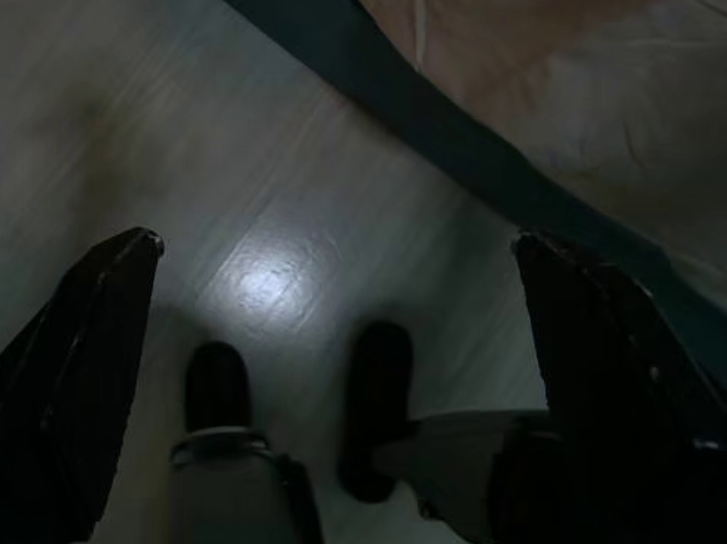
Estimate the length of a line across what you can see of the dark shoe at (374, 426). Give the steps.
Actual size ≈ 18.1 cm
Edges: (367, 501), (386, 322)
Size in pixels = √((386 − 367)² + (501 − 322)²) = 180 px
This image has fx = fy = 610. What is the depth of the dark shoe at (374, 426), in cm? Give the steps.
Distance from the camera = focal length × actual size ÷ size in pixels = 610 × 18.1 ÷ 180 = 61.3 cm
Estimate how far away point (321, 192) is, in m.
0.667
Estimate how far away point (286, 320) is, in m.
0.652
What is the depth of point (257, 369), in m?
0.639
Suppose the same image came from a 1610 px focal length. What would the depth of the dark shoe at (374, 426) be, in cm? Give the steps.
Distance from the camera = focal length × actual size ÷ size in pixels = 1610 × 18.1 ÷ 180 = 161.9 cm
